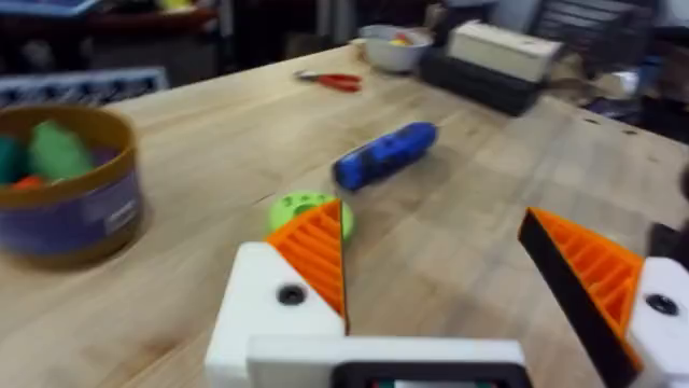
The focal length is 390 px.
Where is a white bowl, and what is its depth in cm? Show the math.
Pixel: (393, 58)
Edge pixels: (365, 43), (422, 54)
Span in pixels = sqrt((422 - 365)^2 + (54 - 43)^2) = 58 px
Physical span: about 12.3 cm
Distance from the camera = focal length * physical span / span in pixels = 390 * 12.3 / 58 = 82.7 cm
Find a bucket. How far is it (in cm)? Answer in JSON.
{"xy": [70, 220], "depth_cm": 30.5}
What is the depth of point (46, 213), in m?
0.292
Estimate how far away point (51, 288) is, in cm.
32.3
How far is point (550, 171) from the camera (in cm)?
60.3
